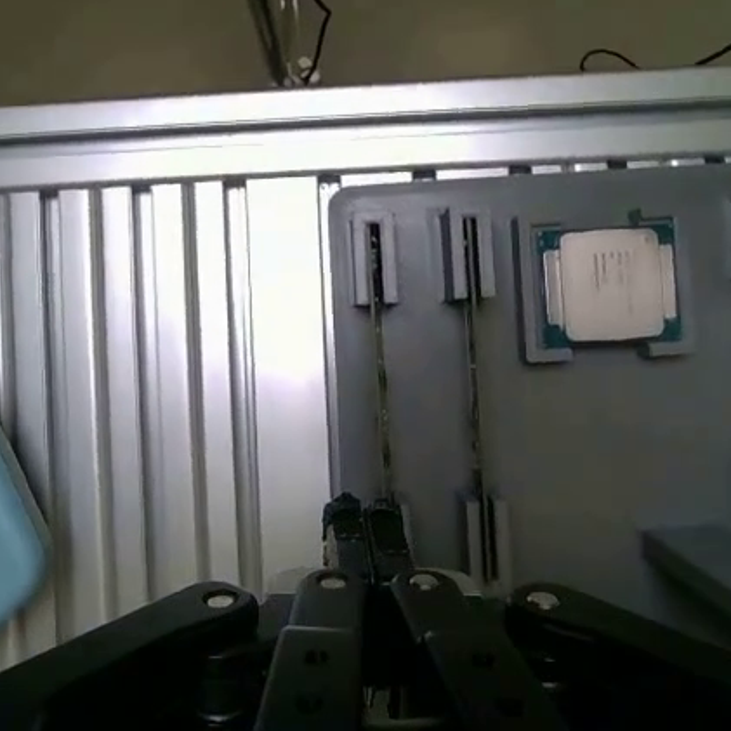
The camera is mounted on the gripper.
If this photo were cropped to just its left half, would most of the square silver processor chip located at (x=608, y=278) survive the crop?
no
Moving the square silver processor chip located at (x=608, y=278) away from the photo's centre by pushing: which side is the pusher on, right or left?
left
